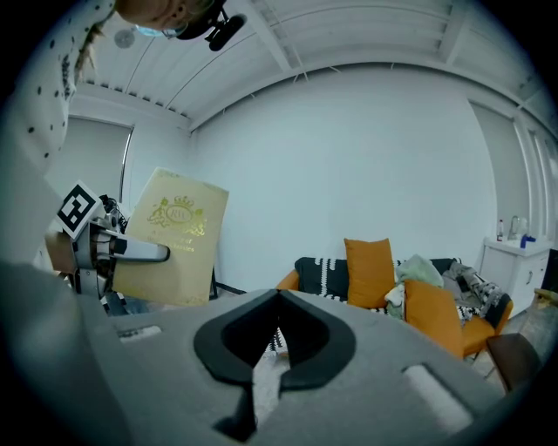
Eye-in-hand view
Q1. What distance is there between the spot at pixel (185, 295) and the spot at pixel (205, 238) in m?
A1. 0.104m.

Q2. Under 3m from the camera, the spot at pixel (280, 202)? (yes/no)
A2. Yes.

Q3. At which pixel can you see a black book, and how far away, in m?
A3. No black book in view.

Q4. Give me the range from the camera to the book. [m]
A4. 0.182m.

